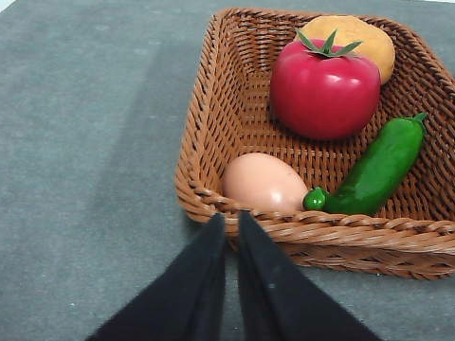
The lateral correction needed for the tomato at x=325, y=90 is to the right.
The separation between the fingertips and the basket at x=207, y=122 measures 0.15 m.
Moving straight along its axis, the tool tip reaches the level of the tomato at x=325, y=90 after 0.18 m.
The picture puts the green pepper at x=376, y=166 at a depth of 0.28 m.
Horizontally, the egg at x=263, y=183 is offset from the gripper to the right.
The side of the gripper that the green pepper at x=376, y=166 is on is the right.
The distance between the camera and the egg at x=263, y=183 comes out to 0.24 m.
